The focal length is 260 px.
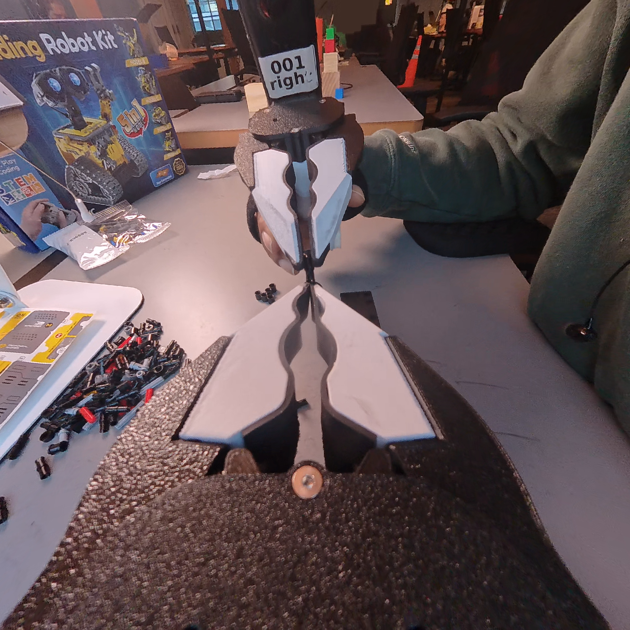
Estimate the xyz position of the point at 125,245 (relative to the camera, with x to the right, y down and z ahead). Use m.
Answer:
(-0.257, -0.095, 0.358)

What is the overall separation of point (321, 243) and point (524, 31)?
1380 mm

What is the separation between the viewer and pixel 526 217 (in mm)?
329

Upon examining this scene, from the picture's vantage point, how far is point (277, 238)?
0.152 meters

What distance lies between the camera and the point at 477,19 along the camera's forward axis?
3.406m

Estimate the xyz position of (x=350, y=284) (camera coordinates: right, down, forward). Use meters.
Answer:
(0.040, -0.033, 0.295)

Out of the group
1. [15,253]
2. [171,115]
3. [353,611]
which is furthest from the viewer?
[171,115]

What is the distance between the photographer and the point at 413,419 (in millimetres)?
69

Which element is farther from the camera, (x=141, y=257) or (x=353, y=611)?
(x=141, y=257)

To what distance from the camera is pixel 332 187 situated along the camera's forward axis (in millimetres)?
156

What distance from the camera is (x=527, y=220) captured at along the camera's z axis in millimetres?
331

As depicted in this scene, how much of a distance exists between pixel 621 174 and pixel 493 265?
142 mm

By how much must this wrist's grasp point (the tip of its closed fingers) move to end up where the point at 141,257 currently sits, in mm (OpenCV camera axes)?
(-236, -64, 207)

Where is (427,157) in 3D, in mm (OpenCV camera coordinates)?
(118, -165, 278)

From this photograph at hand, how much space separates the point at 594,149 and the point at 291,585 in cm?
27.7

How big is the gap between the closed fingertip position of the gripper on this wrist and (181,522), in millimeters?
120

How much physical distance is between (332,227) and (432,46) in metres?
6.202

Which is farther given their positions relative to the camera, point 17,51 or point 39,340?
point 17,51

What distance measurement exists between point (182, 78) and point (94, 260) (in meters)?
4.028

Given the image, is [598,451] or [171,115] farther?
[171,115]

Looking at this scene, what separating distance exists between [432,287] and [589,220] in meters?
0.125

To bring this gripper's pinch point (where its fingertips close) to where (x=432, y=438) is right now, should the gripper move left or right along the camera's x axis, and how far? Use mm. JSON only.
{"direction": "right", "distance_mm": 29}

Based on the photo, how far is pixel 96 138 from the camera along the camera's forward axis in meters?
0.402

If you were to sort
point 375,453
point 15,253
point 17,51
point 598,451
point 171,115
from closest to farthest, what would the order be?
point 375,453 → point 598,451 → point 17,51 → point 15,253 → point 171,115

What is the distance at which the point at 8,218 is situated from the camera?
34.4cm

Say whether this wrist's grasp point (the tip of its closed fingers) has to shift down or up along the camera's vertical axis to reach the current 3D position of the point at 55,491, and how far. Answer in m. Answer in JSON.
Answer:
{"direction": "down", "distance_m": 0.130}

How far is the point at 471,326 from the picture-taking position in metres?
0.245
